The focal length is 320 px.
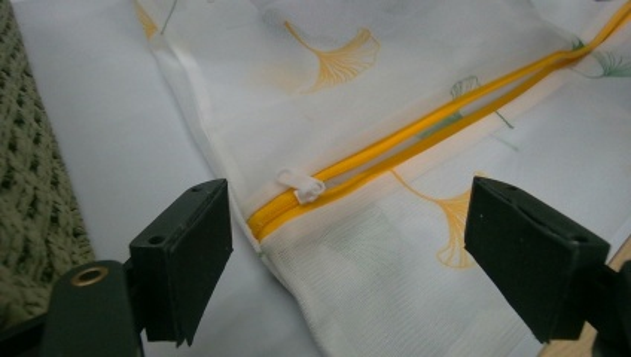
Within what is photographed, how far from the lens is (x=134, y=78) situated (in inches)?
8.46

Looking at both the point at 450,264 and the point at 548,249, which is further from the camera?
the point at 450,264

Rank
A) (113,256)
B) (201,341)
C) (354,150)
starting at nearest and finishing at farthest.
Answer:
(201,341), (113,256), (354,150)

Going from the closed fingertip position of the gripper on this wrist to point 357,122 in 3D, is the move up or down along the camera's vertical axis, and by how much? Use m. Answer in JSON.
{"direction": "up", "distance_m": 0.039}

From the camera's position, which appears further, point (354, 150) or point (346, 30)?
point (346, 30)

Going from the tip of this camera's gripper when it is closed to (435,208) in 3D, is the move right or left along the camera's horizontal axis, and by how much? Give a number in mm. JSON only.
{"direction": "right", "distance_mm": 43}

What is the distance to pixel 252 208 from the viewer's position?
137 millimetres

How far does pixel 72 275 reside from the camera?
0.203 feet

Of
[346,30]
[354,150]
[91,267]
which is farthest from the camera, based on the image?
[346,30]

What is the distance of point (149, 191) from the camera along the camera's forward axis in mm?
153

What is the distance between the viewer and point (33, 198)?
0.353ft

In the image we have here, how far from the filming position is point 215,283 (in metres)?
0.085

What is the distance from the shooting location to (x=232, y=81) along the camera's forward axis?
0.209 meters

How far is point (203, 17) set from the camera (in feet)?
0.898

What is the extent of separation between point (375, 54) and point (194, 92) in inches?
4.98

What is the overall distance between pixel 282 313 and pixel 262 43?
198 millimetres

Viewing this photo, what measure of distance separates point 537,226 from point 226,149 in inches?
5.49

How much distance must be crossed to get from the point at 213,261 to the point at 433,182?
0.109m

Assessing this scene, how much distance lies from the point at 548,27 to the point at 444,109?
148 mm

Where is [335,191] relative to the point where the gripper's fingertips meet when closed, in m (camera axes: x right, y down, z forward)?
(-0.001, -0.002, 0.031)

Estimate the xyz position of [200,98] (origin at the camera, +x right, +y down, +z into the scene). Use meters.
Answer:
(-0.071, -0.049, 0.197)

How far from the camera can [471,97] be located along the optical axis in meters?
0.189

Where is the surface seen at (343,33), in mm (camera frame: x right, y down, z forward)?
(21, -113, 250)

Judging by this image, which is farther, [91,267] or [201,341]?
[201,341]

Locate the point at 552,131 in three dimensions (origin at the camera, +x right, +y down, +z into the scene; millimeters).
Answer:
(130, -26, 176)

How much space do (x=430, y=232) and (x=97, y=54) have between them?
260 millimetres

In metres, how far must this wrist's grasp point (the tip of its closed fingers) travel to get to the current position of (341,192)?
0.033
